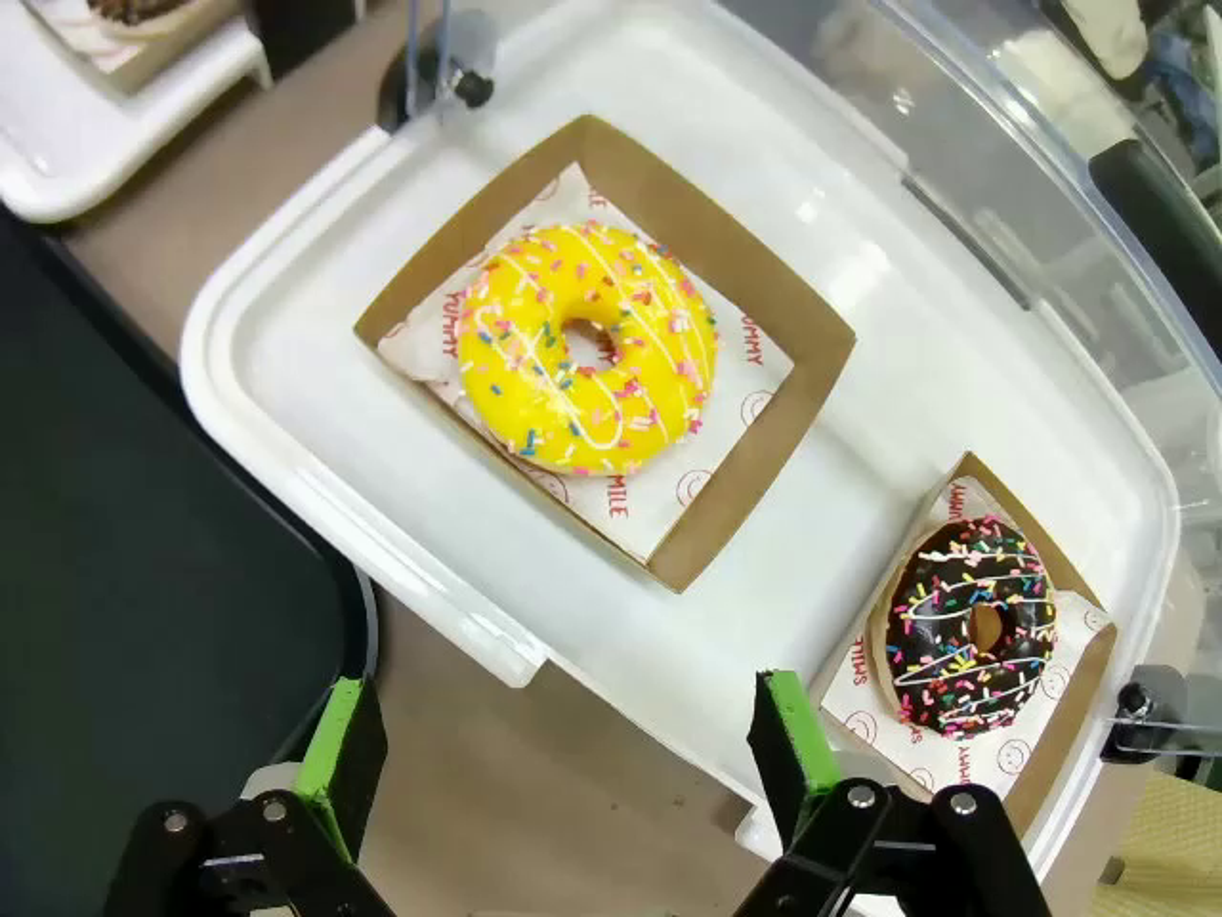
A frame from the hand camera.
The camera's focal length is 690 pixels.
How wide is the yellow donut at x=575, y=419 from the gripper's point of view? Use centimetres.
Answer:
9.0 cm
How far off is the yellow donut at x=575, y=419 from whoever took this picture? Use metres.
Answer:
0.224 m
